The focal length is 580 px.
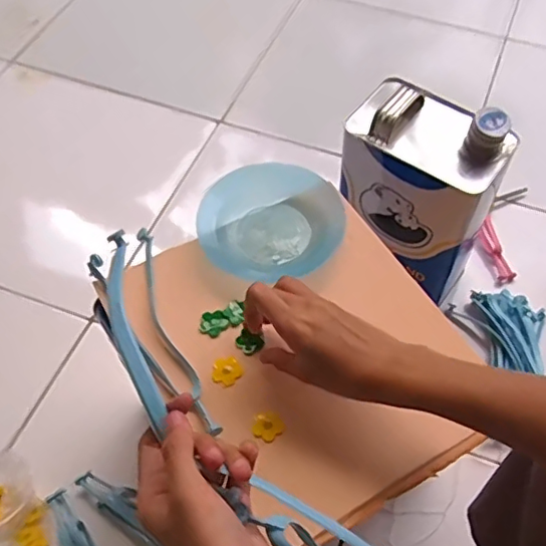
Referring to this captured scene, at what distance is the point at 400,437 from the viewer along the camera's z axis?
41.9cm

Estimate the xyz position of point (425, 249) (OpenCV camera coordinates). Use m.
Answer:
(0.178, -0.027, 0.671)

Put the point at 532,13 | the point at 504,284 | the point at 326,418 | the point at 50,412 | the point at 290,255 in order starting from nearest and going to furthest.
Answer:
the point at 326,418 < the point at 290,255 < the point at 50,412 < the point at 504,284 < the point at 532,13

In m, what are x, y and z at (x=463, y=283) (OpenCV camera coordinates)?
(0.267, 0.016, 0.799)

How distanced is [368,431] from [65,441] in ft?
1.37

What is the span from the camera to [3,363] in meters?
0.81

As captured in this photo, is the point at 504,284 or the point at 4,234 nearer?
the point at 504,284

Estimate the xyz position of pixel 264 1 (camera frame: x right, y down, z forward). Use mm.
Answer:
(-13, -491, 1100)

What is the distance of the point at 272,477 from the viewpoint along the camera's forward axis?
0.42 metres

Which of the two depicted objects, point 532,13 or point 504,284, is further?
point 532,13

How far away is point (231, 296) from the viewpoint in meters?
0.50

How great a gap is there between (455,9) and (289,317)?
4.589 feet

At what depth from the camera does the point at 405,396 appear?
372 millimetres

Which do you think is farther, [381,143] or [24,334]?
[24,334]

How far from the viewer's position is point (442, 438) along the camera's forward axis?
1.347ft

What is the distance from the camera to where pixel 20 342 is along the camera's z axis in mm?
818

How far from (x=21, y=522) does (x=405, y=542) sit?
1.339 ft

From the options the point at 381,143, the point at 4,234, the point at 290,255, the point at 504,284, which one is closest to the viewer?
the point at 290,255

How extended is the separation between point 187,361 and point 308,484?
0.445 ft

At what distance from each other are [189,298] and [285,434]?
0.15 metres

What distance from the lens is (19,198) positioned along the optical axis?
0.94 m

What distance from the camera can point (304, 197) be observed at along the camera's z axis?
0.54 m

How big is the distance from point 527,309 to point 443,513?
0.28m
